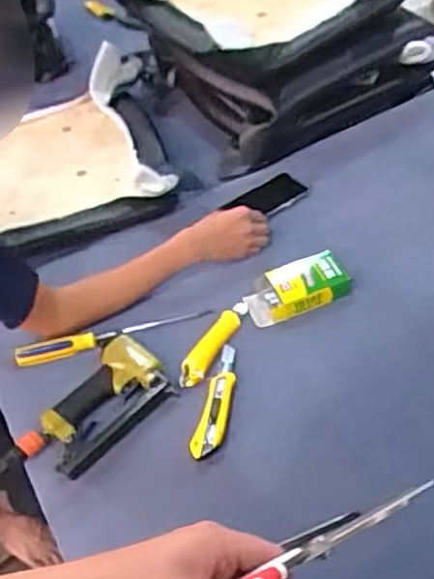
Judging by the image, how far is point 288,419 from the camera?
89.3cm

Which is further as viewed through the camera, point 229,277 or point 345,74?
point 345,74

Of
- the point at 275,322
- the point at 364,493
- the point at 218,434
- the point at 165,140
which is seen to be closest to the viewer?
the point at 364,493

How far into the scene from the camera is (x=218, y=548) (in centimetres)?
41.5

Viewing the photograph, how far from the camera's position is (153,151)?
1.448 metres

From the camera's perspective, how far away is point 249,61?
4.189ft

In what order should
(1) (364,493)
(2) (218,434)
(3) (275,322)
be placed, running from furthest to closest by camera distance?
(3) (275,322) → (2) (218,434) → (1) (364,493)

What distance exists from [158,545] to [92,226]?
37.13 inches

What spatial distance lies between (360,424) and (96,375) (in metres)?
0.402

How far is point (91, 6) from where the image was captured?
2137mm

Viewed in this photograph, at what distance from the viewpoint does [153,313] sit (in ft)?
3.628

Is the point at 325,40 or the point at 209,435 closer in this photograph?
the point at 209,435

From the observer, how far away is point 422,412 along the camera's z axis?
0.842m

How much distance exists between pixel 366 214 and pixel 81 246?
530mm

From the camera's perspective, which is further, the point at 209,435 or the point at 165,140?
the point at 165,140

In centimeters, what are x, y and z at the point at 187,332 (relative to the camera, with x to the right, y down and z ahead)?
(-4.5, 6.8, 106.1)

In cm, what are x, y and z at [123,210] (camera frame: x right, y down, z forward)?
(-16.8, -14.2, 128.0)

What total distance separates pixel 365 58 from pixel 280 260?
48.6 cm

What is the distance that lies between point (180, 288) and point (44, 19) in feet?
3.416

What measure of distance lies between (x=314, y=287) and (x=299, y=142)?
44.3cm

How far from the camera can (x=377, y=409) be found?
86.5 centimetres

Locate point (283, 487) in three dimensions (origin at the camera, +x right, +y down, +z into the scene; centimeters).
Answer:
(8.4, 25.2, 82.8)

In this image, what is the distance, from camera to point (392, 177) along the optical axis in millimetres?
1263
